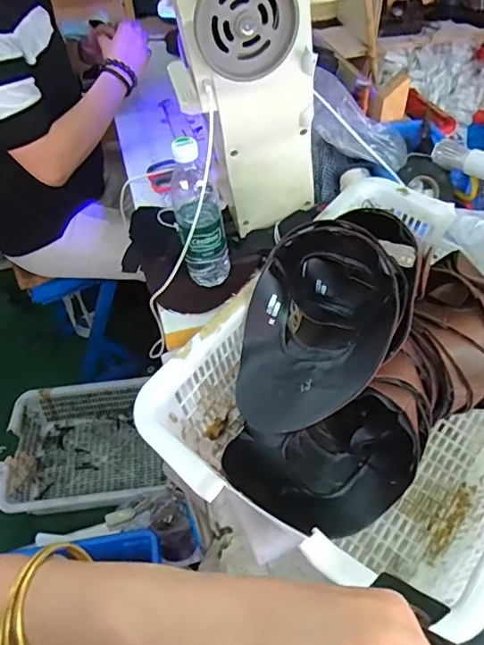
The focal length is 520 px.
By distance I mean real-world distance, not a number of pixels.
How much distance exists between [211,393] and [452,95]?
1.987 metres

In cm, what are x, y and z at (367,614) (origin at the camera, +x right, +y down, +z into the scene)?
(3.7, 8.5, 15.1)

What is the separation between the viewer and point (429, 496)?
22.01 inches

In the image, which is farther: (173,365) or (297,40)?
(297,40)

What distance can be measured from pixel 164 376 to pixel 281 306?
14.7cm

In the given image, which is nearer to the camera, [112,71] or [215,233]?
[215,233]

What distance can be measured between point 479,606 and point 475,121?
224.2 centimetres

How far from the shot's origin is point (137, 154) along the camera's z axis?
1112 millimetres

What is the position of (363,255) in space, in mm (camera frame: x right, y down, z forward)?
(137, -75, 582)

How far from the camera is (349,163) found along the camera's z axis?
0.870 m

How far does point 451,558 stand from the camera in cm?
48.8

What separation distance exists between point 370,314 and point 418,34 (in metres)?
1.933

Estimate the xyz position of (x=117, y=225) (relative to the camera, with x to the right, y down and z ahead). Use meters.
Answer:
(-0.282, -0.220, 1.174)

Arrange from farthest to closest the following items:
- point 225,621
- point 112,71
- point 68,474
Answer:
point 68,474 > point 112,71 > point 225,621

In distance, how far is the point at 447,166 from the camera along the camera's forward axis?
33.01 inches

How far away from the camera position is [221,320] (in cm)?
55.4

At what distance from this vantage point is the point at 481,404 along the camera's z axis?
23.20 inches

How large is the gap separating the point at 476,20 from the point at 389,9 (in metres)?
0.440

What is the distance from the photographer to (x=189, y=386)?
55.1 cm

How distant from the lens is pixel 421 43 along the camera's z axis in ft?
6.602

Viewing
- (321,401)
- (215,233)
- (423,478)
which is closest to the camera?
(321,401)

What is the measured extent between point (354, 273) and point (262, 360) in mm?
166
